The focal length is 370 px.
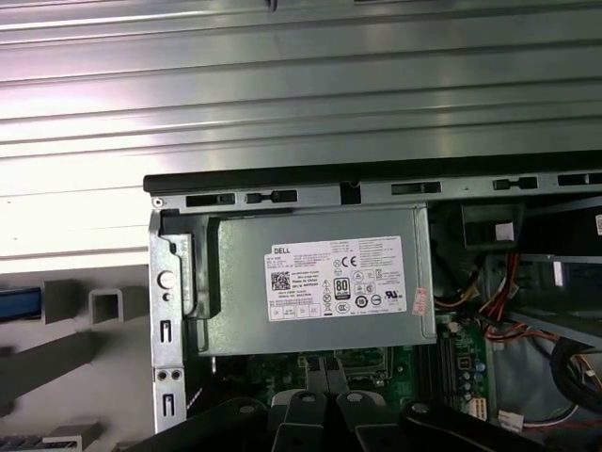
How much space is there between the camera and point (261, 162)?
1.231 ft

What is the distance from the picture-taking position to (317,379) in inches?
5.49

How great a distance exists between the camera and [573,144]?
14.74 inches

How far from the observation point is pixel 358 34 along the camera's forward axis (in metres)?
0.382

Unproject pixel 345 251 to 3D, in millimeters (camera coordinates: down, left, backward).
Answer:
(12, -25, -210)

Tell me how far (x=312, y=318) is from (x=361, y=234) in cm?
5.4

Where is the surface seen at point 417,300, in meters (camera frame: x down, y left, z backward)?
(0.039, -0.065, -0.208)

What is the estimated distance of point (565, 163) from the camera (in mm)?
202

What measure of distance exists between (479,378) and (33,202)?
46.6 centimetres

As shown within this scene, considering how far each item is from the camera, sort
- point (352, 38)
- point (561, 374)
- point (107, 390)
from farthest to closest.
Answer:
point (352, 38) > point (107, 390) > point (561, 374)

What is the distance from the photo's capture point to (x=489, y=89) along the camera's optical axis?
0.378m

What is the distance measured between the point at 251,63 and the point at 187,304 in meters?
0.281

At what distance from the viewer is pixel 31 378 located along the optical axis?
0.278m

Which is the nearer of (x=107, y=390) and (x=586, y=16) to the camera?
(x=107, y=390)

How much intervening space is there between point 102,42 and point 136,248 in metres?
0.218

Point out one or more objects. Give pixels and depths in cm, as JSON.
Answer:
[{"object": "disk", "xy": [20, 301], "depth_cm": 30.4}, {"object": "grey plastic fixture blocks", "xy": [95, 305], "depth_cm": 32.4}]

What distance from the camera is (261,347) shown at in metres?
0.208

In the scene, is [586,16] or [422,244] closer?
[422,244]
